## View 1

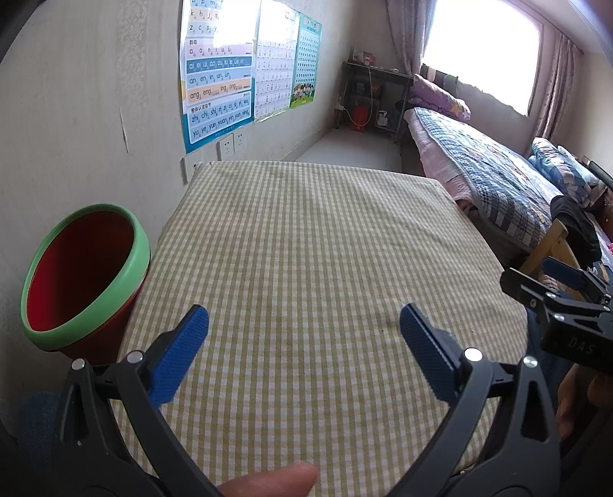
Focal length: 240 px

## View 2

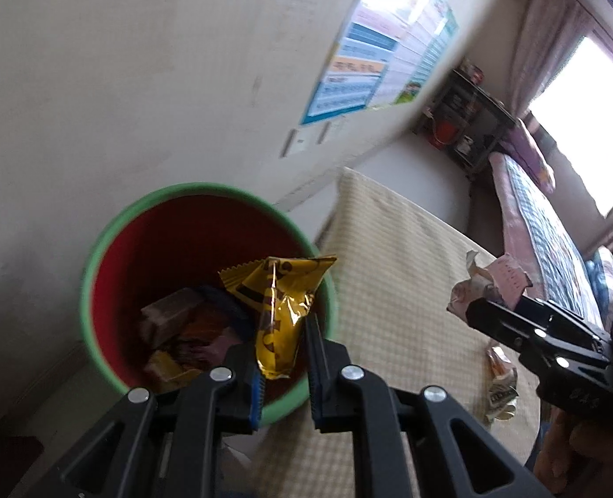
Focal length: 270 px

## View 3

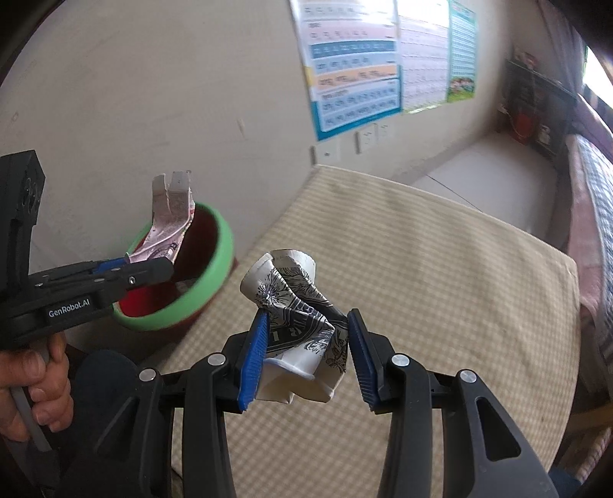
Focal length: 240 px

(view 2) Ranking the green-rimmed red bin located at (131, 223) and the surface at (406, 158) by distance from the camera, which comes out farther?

surface at (406, 158)

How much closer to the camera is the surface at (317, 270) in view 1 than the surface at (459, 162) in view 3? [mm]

835

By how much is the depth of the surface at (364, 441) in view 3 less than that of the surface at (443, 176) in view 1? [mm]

400

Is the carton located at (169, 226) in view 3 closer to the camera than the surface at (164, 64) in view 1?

yes

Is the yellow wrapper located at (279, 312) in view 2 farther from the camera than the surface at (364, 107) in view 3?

no

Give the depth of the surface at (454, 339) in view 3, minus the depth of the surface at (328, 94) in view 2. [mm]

-376

